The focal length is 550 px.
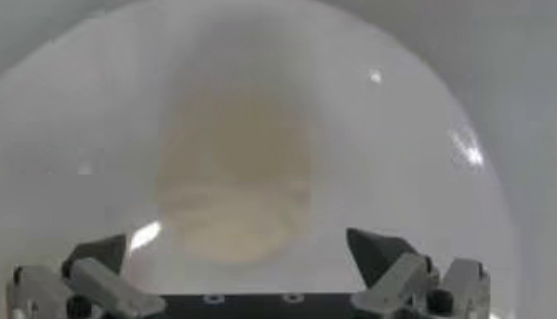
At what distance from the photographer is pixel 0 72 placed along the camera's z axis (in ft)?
0.770

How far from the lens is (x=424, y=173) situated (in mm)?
309

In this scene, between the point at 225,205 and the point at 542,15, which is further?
the point at 542,15

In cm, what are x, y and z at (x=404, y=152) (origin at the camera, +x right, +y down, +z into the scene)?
(6.6, -0.5, 30.3)

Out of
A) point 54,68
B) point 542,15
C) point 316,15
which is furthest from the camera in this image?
point 542,15

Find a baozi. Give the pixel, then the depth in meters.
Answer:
(236, 188), 0.277 meters

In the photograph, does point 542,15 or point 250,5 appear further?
point 542,15

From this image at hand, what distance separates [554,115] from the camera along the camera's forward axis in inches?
13.95

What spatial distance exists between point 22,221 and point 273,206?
12.1 cm

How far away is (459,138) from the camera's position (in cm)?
31.4

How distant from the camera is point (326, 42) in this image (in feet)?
0.907

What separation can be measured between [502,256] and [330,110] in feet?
0.461

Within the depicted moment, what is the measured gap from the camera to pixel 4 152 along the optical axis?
9.04 inches

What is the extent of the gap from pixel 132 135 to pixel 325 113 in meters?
0.099

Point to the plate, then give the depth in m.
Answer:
(45,135), 0.237 m

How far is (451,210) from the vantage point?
12.57 inches

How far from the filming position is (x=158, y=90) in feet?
0.832

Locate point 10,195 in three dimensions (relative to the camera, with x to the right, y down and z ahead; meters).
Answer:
(-0.119, 0.016, 0.234)

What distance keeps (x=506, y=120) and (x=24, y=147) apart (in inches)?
10.59
